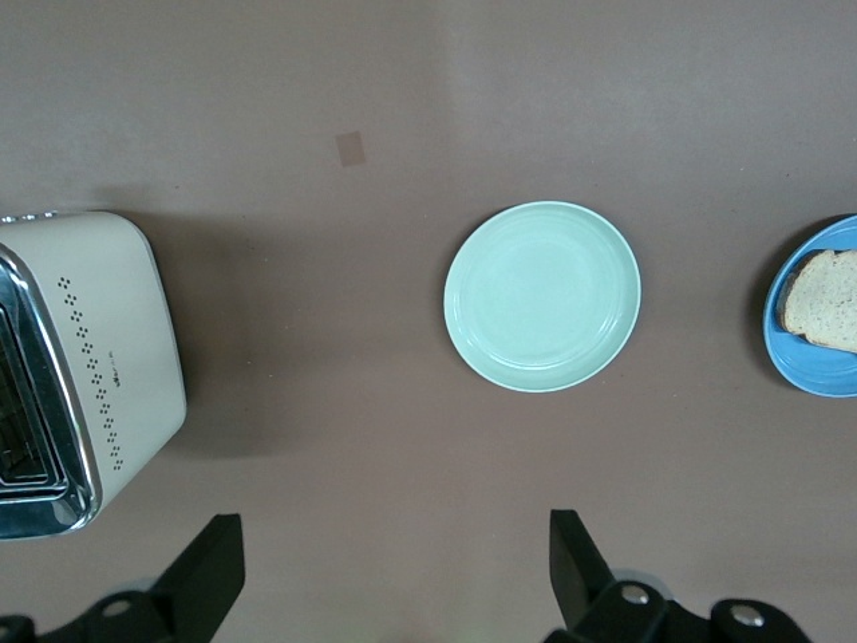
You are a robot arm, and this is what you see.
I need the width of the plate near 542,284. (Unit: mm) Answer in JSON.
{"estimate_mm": 199}
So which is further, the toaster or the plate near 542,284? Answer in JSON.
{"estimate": "plate"}
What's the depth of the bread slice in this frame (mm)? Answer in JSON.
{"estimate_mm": 528}
